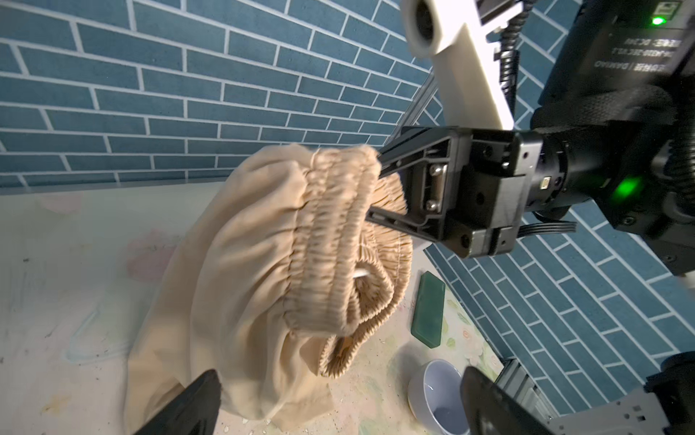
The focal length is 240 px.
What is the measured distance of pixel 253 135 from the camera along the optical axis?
587 mm

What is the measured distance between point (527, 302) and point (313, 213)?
74.6cm

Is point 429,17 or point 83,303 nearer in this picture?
point 429,17

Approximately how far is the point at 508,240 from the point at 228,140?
0.59 meters

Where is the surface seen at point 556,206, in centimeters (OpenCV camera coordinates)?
(15.1, -1.9, 16.9)

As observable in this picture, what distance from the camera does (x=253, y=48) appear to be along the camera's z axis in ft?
1.44

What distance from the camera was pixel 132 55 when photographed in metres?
0.36

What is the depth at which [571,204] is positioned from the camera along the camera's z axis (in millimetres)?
170

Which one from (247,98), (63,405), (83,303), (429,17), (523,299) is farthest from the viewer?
(523,299)

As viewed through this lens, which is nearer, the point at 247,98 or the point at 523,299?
the point at 247,98

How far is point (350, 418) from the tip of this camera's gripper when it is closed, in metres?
0.44

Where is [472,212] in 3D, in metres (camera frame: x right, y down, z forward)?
(0.078, -0.012, 0.142)

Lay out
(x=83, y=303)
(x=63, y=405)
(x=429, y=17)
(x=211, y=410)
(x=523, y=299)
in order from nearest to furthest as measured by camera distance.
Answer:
(x=211, y=410) → (x=429, y=17) → (x=63, y=405) → (x=83, y=303) → (x=523, y=299)

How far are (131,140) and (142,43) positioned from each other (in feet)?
0.56

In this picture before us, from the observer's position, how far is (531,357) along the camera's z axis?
657mm

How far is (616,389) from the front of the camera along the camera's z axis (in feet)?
1.76

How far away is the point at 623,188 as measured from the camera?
0.16m

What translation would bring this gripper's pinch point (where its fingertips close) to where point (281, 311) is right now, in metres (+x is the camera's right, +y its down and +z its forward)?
(-0.032, -0.011, 0.043)

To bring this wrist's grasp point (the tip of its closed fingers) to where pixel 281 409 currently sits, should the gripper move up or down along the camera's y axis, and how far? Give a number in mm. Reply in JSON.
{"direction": "down", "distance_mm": 215}

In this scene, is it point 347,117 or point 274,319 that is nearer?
point 274,319

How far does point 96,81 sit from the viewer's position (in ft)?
1.19

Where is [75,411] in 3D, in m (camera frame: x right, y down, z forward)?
(-0.334, 0.207, 0.305)

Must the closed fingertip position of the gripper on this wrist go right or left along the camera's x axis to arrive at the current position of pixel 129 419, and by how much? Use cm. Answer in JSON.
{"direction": "left", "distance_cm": 27.9}

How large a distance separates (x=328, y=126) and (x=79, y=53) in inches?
19.31

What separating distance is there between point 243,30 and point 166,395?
1.785 ft

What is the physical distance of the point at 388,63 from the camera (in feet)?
2.08

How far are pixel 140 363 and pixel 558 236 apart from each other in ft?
2.77
